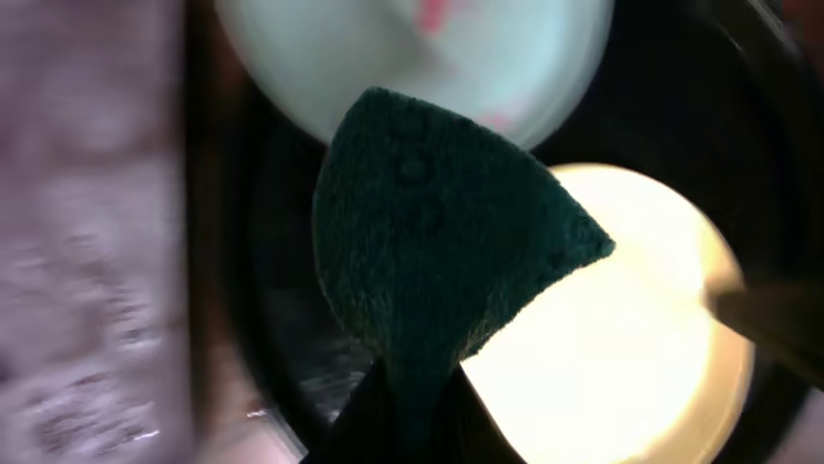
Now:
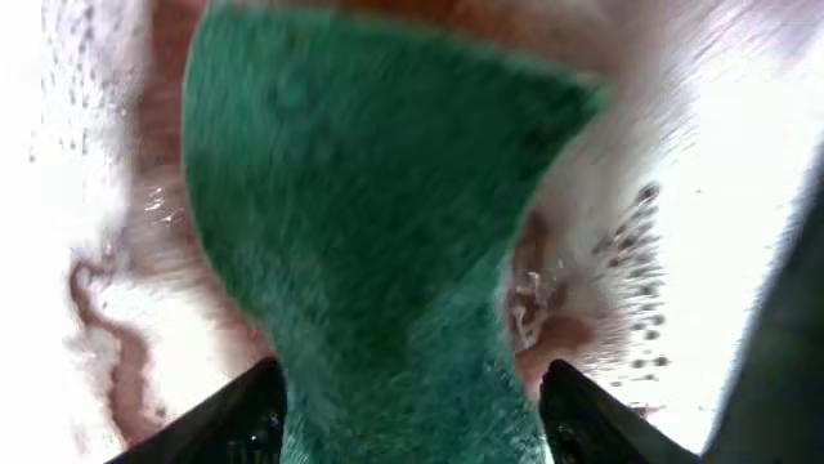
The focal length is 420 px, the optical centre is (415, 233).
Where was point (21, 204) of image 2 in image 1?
out of view
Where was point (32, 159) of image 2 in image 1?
out of view
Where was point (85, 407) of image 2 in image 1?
out of view
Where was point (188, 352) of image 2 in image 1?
out of view
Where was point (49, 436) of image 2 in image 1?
out of view
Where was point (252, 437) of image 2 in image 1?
on the gripper
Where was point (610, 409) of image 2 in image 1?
on the gripper
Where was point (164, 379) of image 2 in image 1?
out of view
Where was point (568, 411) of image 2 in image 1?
on the gripper
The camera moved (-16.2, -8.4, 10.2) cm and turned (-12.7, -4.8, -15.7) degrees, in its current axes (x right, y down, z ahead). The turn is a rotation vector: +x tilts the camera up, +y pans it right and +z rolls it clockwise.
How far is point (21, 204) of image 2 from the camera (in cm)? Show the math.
Match in image 1: out of view, so can't triangulate
Estimated depth ≈ 8.6 cm
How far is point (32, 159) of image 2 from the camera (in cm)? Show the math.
Match in image 1: out of view, so can't triangulate
Estimated depth ≈ 8.4 cm
